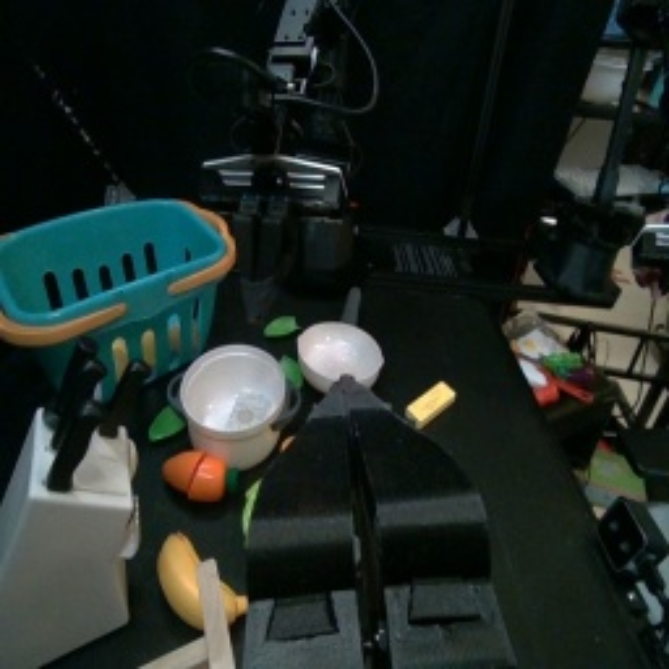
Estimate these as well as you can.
Length of the straight line joining the spot at pixel [557, 69] and the slightly larger white dish seen at [233, 398]? (in cm) Tell me briefly.
Around 78.8 cm.
What's the range from the camera to the spot at pixel [202, 367]? (in cm) Tell me briefly.
About 46.0 cm.
Is the spot at pixel [557, 69] farther from the camera than the slightly larger white dish seen at [233, 398], or is it the other way around? Tell me briefly.
The spot at pixel [557, 69], I'd say.
quick check: the spot at pixel [335, 356] or the spot at pixel [521, 531] closer to cam? Tell me briefly.
It's the spot at pixel [521, 531].
What's the distance from my viewpoint to the spot at pixel [226, 35]? (in cm) Tell me briefly.
Roughly 75.6 cm from the viewpoint.
Could you work out the distance between the spot at pixel [16, 129] and the spot at pixel [335, 356]? (in cm) Tell me briefly.
Close to 51.7 cm.
Can you tell how far the spot at pixel [529, 529] is from the camera? (in cm) Tell me briefly.
That's 42.9 cm.
What's the camera depth reading for the spot at pixel [16, 129]? (in cm) Tell me briefly.
That's 58.1 cm.
